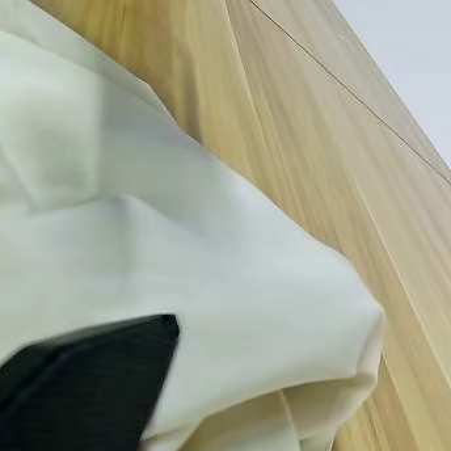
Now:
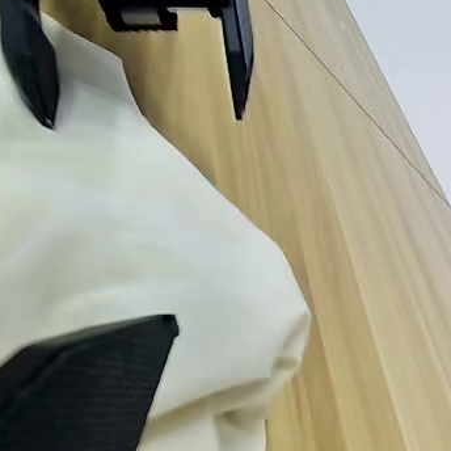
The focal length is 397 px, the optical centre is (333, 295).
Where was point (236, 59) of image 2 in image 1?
moved
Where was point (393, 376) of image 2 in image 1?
out of view
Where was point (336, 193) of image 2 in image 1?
[368, 201]
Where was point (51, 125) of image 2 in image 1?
moved
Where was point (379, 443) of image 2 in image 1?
out of view
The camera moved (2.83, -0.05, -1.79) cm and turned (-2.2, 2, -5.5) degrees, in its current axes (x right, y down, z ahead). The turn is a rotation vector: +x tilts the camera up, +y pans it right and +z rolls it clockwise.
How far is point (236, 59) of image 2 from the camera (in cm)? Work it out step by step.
Same point in image 1: it moved, so can't triangulate
Depth ≈ 21.8 cm
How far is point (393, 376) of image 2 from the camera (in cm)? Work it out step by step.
Same point in image 1: out of view, so can't triangulate
Depth ≈ 33.3 cm
